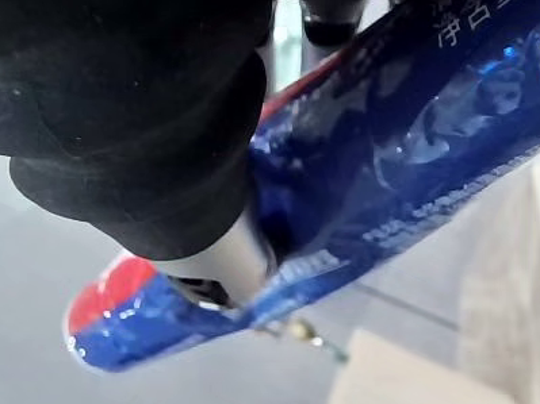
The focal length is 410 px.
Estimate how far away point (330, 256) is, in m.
0.102
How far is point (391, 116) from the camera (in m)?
0.083
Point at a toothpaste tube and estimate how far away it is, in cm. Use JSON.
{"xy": [485, 65], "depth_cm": 7.3}
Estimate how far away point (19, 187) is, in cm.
6.7
